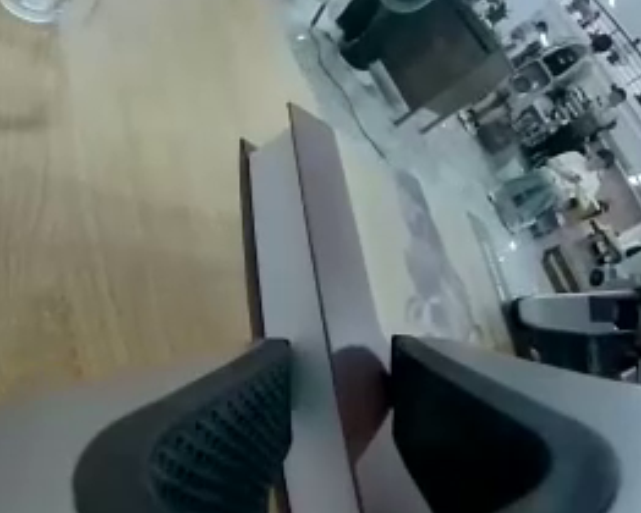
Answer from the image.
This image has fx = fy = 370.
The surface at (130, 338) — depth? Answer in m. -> 0.214 meters
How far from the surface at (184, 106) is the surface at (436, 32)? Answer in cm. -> 207.9 centimeters
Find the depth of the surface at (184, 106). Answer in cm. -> 30.5 centimeters
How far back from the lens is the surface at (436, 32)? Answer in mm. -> 1833 millimeters
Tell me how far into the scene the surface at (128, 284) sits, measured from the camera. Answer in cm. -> 22.4 centimeters
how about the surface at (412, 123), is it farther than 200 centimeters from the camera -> Yes
